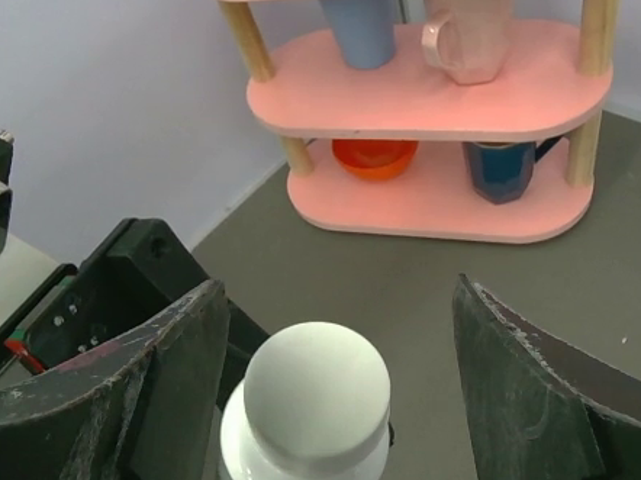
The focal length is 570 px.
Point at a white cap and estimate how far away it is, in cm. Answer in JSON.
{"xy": [318, 382], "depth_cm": 14.7}
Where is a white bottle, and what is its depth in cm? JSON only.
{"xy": [305, 440], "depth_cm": 13.9}
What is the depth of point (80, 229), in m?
0.71
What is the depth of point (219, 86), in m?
0.77
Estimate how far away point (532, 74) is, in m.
0.58
